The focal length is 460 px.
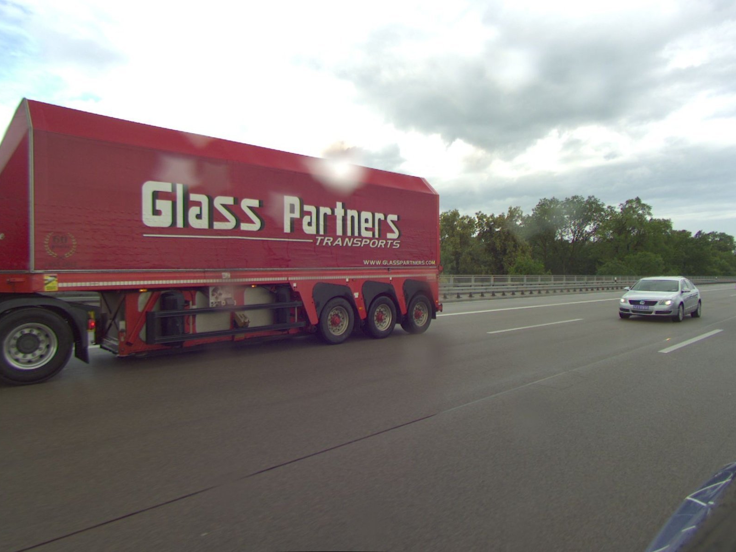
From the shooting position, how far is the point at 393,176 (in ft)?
36.9

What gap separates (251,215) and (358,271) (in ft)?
9.30

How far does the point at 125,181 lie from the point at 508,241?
7330cm

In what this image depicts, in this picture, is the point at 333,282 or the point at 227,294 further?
the point at 333,282

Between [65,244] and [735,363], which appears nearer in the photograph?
[65,244]

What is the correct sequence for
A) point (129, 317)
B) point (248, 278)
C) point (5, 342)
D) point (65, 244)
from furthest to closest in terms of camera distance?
1. point (248, 278)
2. point (129, 317)
3. point (65, 244)
4. point (5, 342)

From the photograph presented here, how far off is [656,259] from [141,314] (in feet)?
288

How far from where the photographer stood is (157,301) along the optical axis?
24.0ft

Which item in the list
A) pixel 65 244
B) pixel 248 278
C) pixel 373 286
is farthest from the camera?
pixel 373 286

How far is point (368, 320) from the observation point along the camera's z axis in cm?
1039

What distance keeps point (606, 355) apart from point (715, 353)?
2.26 metres

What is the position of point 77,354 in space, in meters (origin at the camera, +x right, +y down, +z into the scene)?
(-4.21, 1.10, 6.34)

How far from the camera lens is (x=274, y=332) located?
9.06 metres

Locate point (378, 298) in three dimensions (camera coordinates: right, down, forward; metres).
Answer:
(0.22, 0.50, 10.44)

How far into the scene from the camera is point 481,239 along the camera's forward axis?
254 ft

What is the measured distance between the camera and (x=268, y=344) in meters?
9.11

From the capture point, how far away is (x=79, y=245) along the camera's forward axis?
20.1ft

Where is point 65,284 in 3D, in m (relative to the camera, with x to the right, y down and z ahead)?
(-4.28, 0.12, 6.15)

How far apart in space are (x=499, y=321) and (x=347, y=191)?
7.04 meters

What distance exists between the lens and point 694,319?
51.7ft

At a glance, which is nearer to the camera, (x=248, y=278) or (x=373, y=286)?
(x=248, y=278)

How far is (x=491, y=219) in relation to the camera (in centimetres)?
7380

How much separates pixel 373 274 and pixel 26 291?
6592mm
